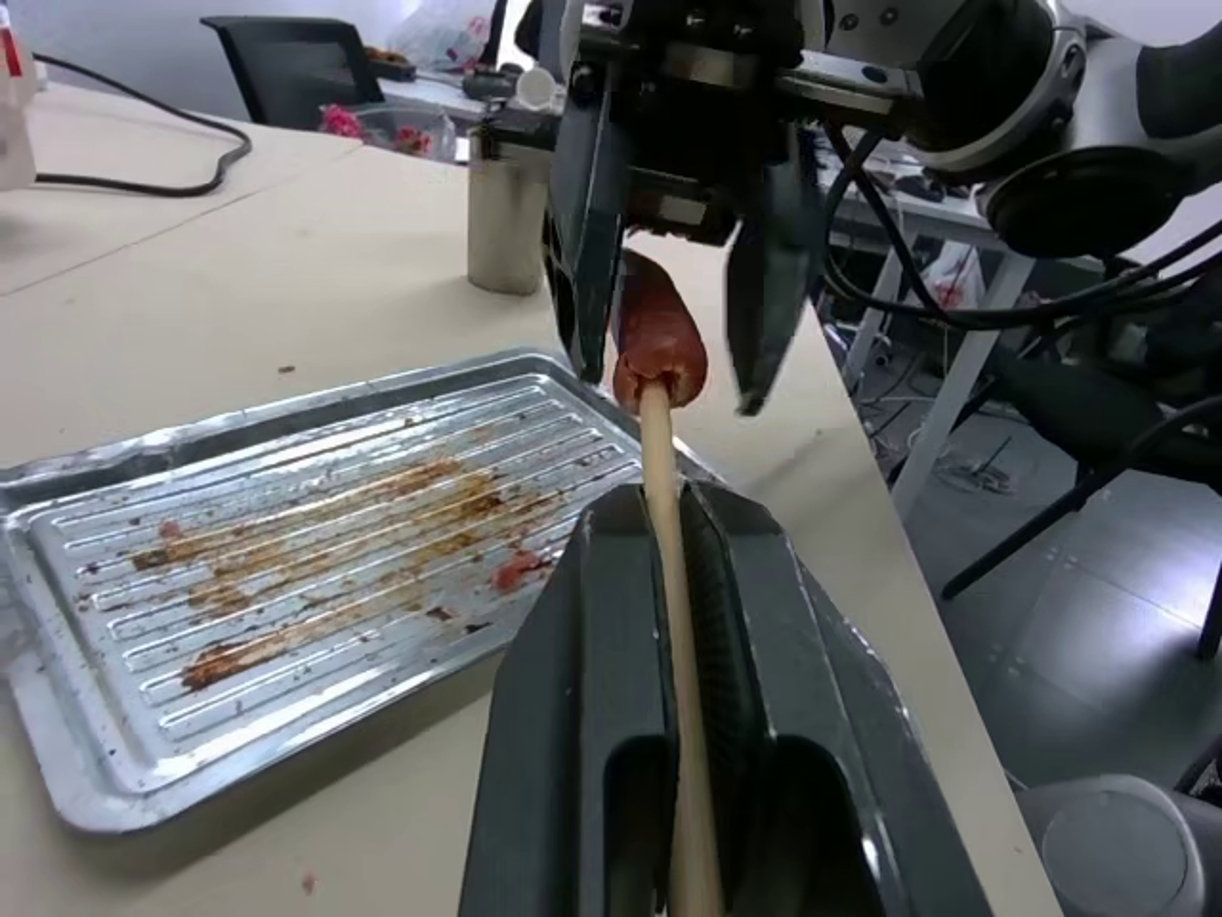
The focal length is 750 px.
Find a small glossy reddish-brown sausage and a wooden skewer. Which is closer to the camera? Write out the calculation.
Small glossy reddish-brown sausage: pixel (659, 342), depth ≈ 12.3 cm
Wooden skewer: pixel (694, 851), depth ≈ 6.6 cm
Comparison: 6.6 < 12.3
Closer to the camera: wooden skewer
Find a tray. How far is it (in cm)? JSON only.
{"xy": [231, 583], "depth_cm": 21.9}
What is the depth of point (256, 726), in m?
0.181
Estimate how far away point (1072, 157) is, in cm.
27.3
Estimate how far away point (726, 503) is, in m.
0.086
